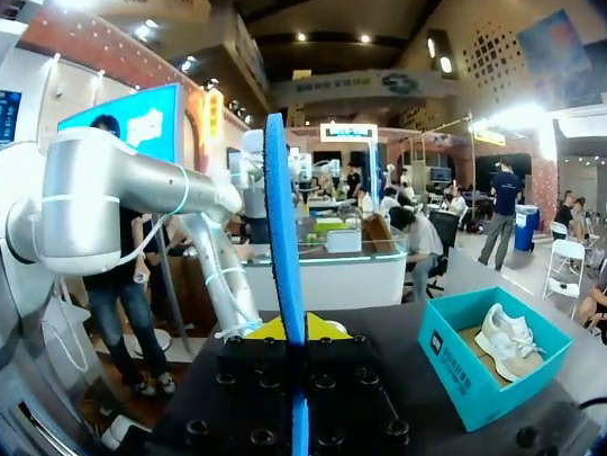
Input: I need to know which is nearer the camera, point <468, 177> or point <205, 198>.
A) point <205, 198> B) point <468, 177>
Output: A
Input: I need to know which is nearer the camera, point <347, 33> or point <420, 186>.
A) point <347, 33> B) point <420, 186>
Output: A
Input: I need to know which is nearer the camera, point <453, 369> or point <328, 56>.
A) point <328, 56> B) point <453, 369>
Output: B
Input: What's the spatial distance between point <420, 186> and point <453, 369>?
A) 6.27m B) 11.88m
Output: A
